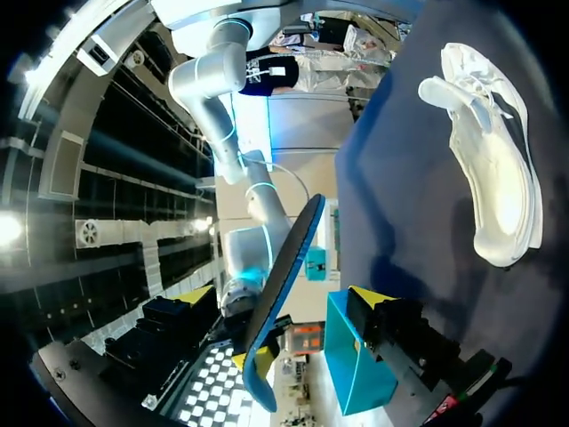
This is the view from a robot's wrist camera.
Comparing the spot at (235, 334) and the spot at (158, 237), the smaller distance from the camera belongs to the spot at (235, 334).
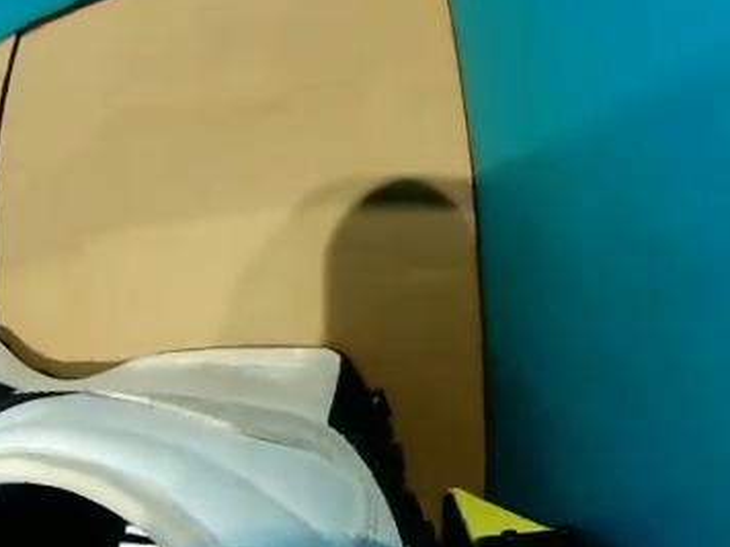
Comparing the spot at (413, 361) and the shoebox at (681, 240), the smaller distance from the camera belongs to the shoebox at (681, 240).
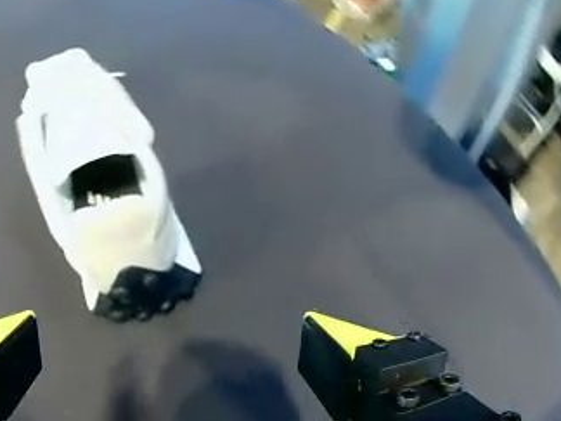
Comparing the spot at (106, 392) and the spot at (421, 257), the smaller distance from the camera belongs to the spot at (106, 392).
